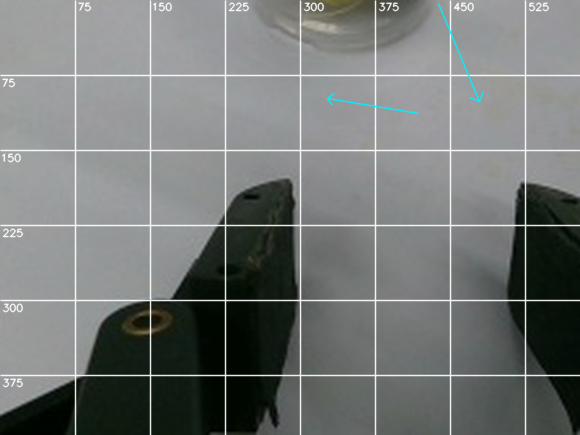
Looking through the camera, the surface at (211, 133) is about 13.1 cm away.
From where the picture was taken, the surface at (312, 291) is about 11.0 cm away.
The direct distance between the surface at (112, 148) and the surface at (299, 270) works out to 5.2 cm.
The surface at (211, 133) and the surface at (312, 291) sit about 4.5 cm from each other.
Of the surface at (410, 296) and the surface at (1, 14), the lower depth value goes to the surface at (410, 296).
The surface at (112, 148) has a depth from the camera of 13.1 cm.
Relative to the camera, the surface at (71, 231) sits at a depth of 12.1 cm.
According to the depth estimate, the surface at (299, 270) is 11.2 cm from the camera.
